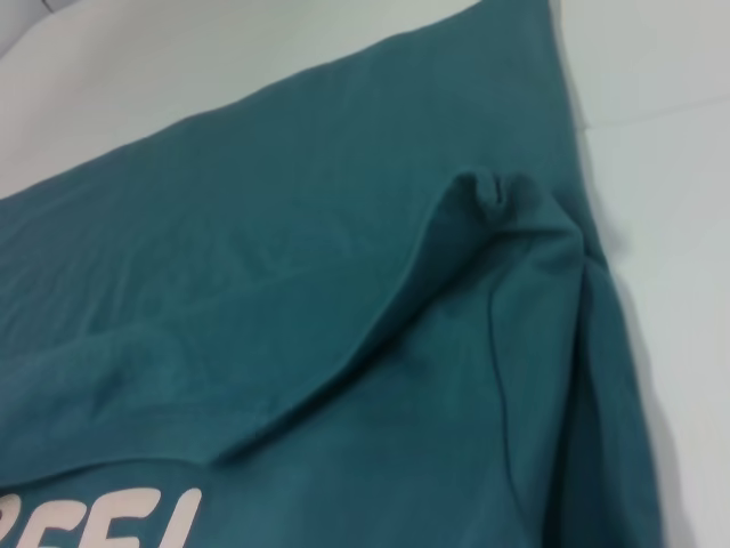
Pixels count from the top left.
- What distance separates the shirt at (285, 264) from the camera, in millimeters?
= 369
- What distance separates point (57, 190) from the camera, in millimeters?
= 578
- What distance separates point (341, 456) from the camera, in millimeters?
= 263
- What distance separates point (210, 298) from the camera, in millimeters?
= 378
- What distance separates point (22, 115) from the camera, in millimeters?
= 769
